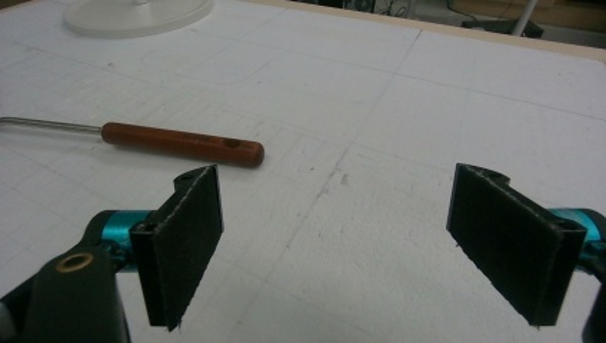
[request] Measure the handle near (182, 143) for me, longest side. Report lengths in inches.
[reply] 5.0
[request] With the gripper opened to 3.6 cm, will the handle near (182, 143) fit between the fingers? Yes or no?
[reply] yes
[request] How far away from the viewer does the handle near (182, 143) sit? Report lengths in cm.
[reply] 22.6
